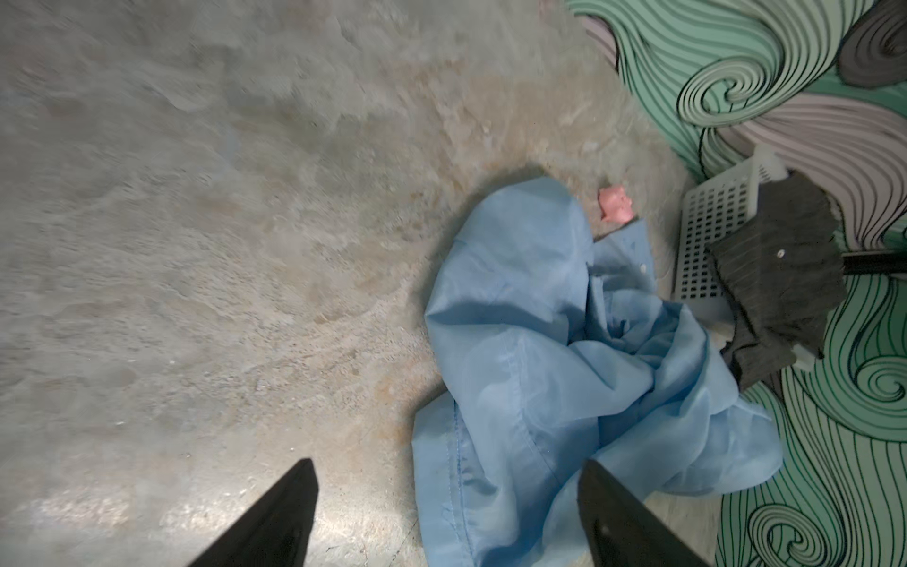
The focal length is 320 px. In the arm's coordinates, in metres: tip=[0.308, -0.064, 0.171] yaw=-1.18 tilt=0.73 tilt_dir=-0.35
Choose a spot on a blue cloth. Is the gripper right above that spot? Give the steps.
Blue cloth: at (584, 369)
Going straight down, the gripper lands at: (326, 376)
Error right in the image ≈ 0.179 m
Error up in the image ≈ 0.000 m
Image right, in the arm's axes = (cos(yaw), sin(yaw)) = (cos(-1.18), sin(-1.18)) = (0.381, -0.925)
Image up, in the arm's axes = (-sin(yaw), cos(yaw)) = (0.925, 0.381)
Move = error right * image right + error up * image up = 0.179 * (0.381, -0.925) + 0.000 * (0.925, 0.381) = (0.068, -0.166) m
Goal = tip + move = (0.308, -0.064) + (0.068, -0.166) = (0.376, -0.230) m
Distance to move = sqrt(0.068^2 + (-0.166)^2) = 0.179 m
Lined up (within 0.02 m)? 0.179 >= 0.02, so no
